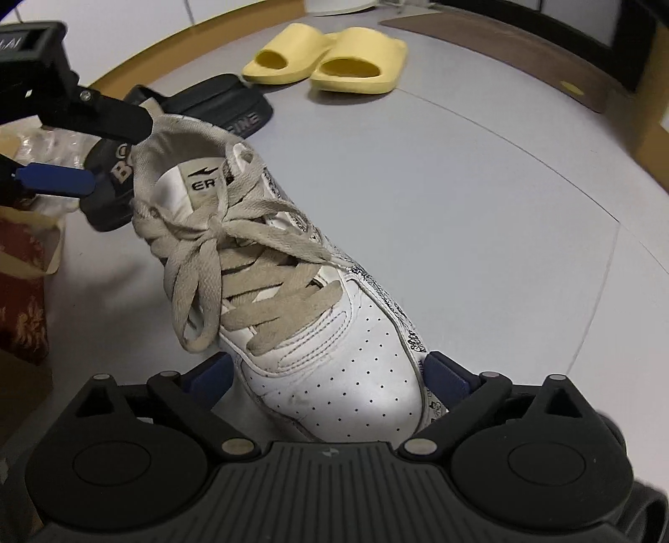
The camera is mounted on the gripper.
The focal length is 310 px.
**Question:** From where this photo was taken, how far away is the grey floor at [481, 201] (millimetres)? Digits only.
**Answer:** 241

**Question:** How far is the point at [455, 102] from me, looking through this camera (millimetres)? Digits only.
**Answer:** 326

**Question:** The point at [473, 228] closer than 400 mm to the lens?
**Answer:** Yes

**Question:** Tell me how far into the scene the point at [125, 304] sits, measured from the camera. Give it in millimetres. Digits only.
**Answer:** 220

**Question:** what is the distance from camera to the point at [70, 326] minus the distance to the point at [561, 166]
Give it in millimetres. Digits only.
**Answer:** -47

